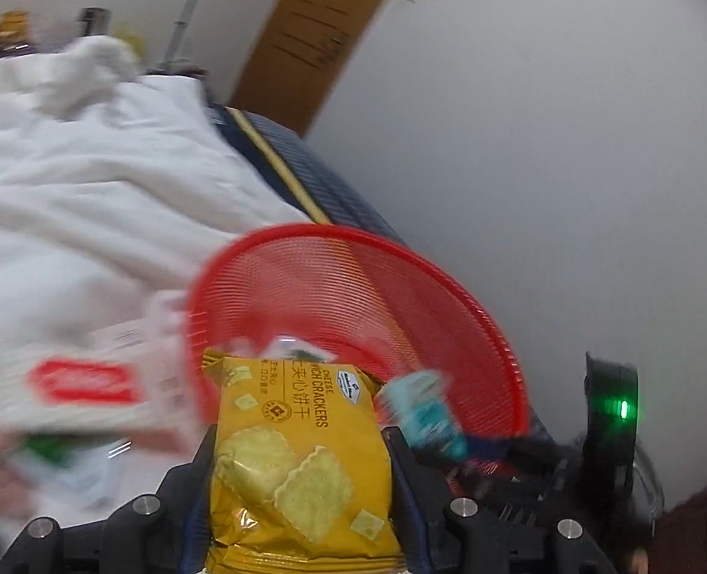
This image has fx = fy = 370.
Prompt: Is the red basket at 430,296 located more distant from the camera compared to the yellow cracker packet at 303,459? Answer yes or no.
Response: yes

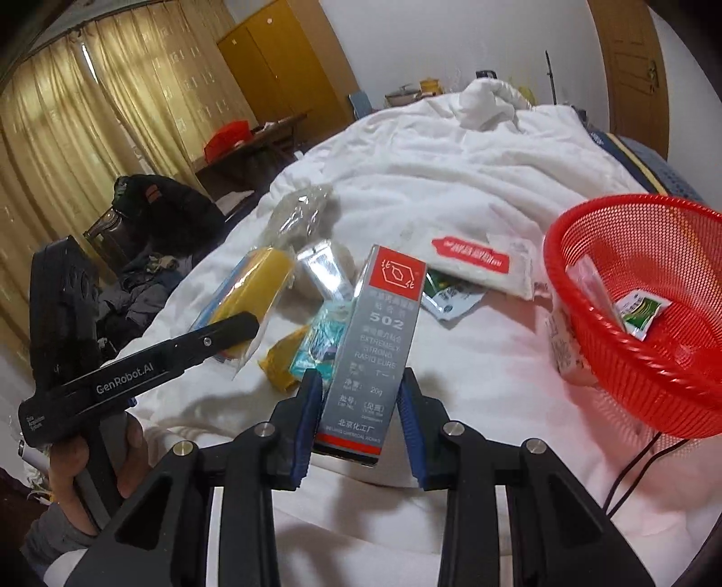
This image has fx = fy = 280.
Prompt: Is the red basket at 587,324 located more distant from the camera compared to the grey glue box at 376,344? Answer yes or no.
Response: yes

